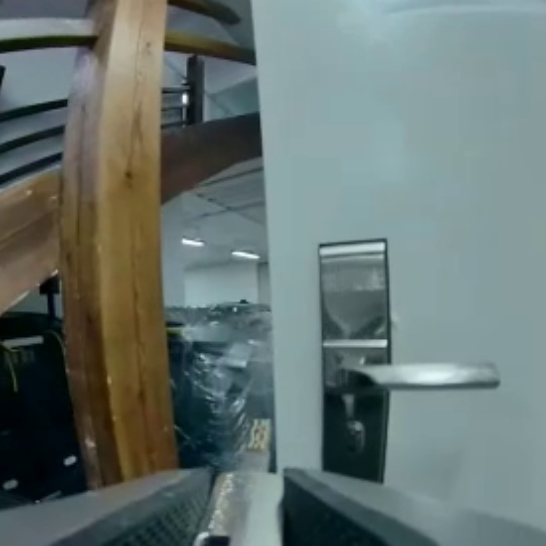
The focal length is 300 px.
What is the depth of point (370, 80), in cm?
25.9
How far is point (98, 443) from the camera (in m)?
0.512
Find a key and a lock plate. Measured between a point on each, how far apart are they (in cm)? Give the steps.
Key: pixel (243, 521), depth: about 9.3 cm
Lock plate: pixel (354, 356), depth: about 28.8 cm
Offset across the image: about 11.2 cm
Depth offset = 28.8 - 9.3 = 19.5 cm
Total distance = sqrt(offset across the image^2 + depth offset^2) = sqrt(11.2^2 + 19.5^2) = 22.5 cm
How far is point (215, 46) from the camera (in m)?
0.843
